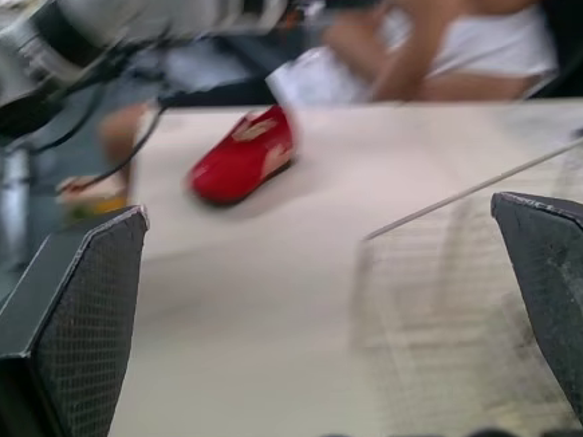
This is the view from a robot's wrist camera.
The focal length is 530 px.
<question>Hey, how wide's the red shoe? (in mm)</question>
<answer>67mm</answer>
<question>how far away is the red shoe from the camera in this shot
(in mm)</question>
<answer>573mm</answer>
